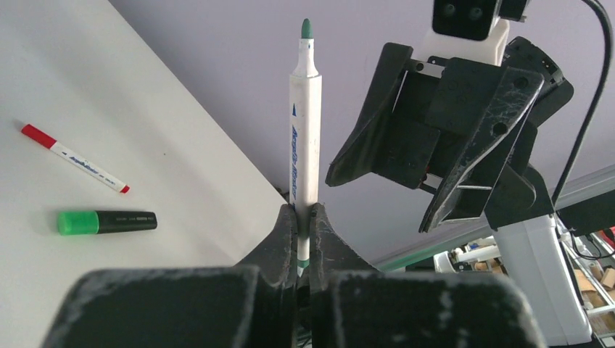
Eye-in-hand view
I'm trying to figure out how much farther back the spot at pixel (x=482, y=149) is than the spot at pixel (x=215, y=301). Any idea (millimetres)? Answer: 149
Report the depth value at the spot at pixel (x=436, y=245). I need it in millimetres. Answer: 748
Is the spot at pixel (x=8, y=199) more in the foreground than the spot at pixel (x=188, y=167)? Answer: yes
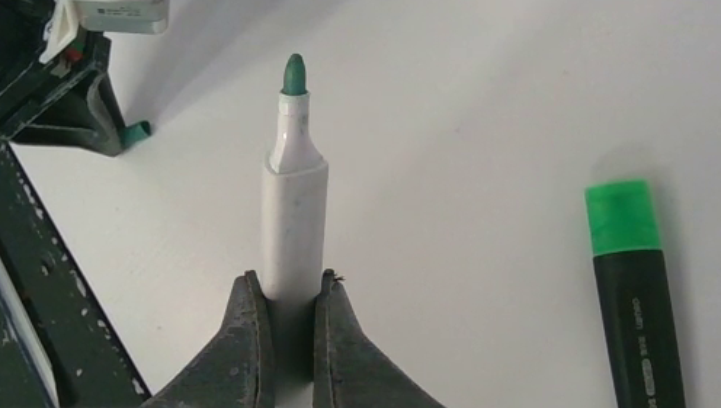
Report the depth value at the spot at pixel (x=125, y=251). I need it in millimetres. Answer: 398
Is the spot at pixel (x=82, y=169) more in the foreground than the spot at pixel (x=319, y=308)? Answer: no
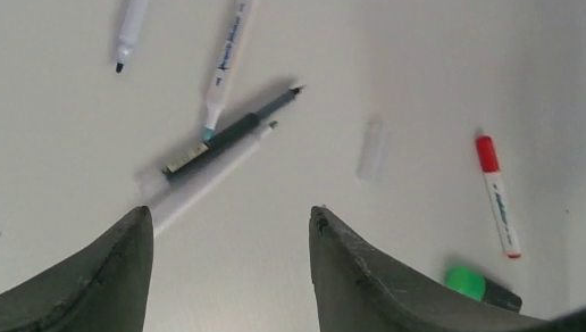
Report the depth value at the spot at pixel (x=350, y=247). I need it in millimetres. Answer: 110
